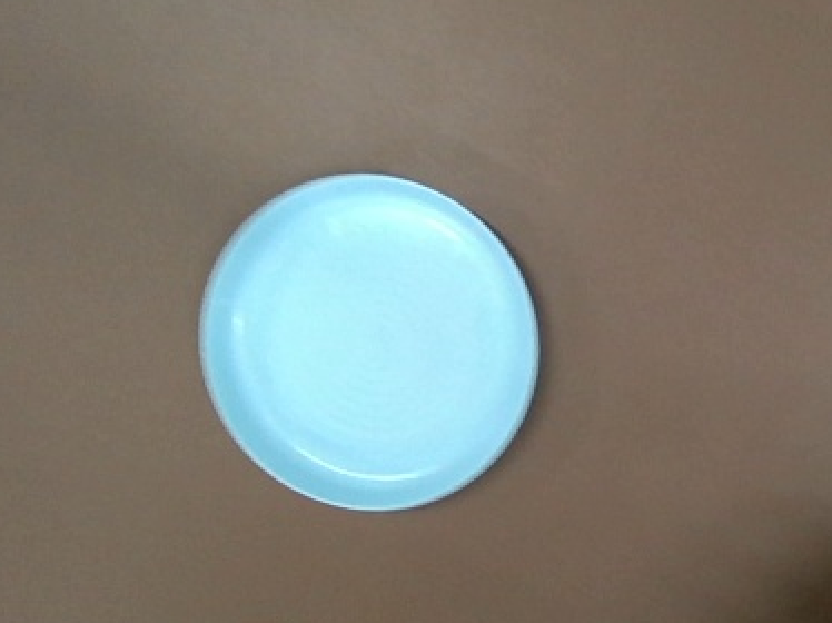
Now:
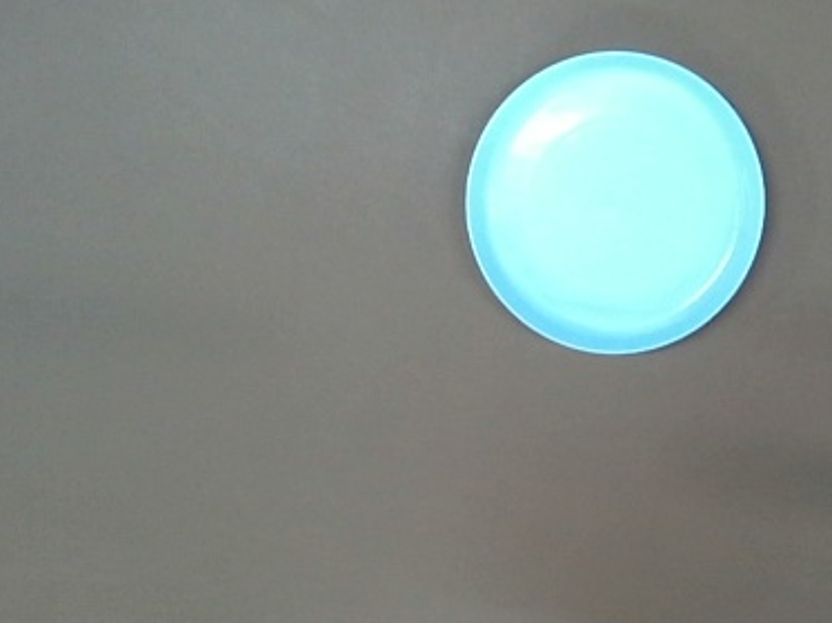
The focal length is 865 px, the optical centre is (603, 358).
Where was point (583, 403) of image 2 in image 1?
[283, 538]
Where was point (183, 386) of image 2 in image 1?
out of view
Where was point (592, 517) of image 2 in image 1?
out of view
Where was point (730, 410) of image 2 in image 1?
[437, 596]
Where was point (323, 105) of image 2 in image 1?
[99, 129]
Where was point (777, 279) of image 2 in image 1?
[527, 475]
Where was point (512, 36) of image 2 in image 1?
[327, 130]
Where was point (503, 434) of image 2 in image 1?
[185, 543]
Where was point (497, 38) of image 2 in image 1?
[309, 126]
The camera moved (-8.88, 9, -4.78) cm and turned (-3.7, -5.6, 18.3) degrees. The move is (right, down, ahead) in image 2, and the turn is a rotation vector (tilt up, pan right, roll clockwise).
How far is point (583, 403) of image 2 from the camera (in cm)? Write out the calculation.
In image 1: (283, 538)
Lens distortion: small
Without the rotation = (283, 538) rotated by (3.7, 5.6, -18.3) degrees = (439, 551)
Parallax in y = 551 - 403 = 148 px
Pixels from centre = 551 - 358 = 193 px
Depth = (focal length * move down - pixels from centre * move ahead) / parallax = (865 * 9 - 193 * (-4.78)) / 148 = (7785 - (-922.54)) / 148 = 8707.54 / 148 = 58.8 cm
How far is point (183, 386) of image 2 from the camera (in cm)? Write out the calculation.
In image 1: out of view, so can't triangulate
Depth ≈ 59.6 cm
